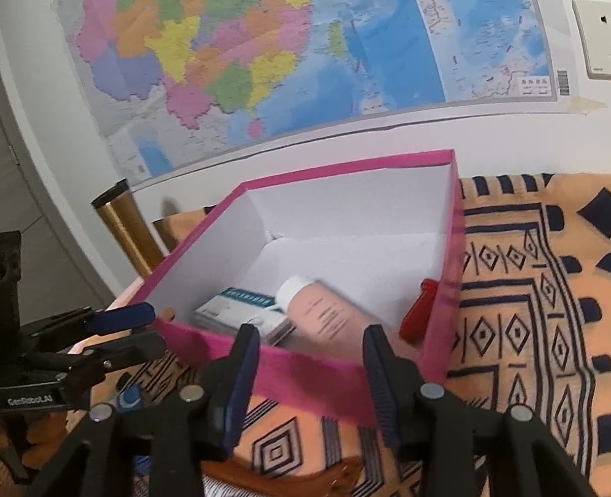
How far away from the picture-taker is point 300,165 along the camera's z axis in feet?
1.486

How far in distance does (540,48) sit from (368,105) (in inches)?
8.75

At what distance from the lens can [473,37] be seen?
23.5 cm

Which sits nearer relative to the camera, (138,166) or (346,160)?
(346,160)

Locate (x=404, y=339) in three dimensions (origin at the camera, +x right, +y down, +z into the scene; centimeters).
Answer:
(8.6, 7.9, 25.5)

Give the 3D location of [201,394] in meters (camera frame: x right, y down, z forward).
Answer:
(-0.028, 0.039, 0.075)

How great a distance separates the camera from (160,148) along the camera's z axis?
58.5 centimetres

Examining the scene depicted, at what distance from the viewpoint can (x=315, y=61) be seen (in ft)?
1.112

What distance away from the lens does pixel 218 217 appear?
40.2 centimetres

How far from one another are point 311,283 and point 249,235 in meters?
0.179

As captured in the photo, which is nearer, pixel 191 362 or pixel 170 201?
pixel 191 362

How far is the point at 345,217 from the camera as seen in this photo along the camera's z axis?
399 millimetres

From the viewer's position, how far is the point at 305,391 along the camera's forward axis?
20.0 cm

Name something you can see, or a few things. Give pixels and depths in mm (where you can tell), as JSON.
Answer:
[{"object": "orange patterned cloth", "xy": [576, 342]}, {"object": "magenta box", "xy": [348, 167], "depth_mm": 349}, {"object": "pink tube", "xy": [322, 315], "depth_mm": 271}, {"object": "brown wooden comb", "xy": [301, 484], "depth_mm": 180}, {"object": "gold cylinder", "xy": [127, 225], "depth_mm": 517}, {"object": "blue-and-white medicine carton", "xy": [241, 306], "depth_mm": 340}]

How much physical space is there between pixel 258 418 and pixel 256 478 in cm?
6.4

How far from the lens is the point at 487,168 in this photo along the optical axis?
317 millimetres

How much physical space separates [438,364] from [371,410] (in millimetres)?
52

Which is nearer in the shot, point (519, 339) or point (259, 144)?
point (519, 339)
